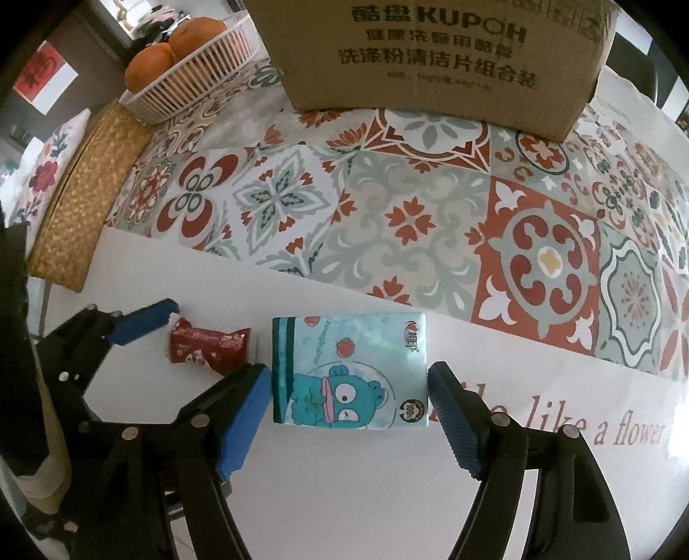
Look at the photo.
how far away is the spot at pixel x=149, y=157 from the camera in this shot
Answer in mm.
around 239 mm
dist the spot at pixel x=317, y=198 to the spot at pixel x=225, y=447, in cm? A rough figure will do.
around 15 cm
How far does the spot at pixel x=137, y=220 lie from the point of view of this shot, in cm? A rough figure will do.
around 21 cm
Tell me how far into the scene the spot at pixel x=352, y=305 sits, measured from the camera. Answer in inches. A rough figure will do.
around 6 in
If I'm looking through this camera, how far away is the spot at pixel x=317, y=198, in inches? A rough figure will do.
around 7 in
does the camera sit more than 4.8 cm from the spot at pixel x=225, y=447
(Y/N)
Y
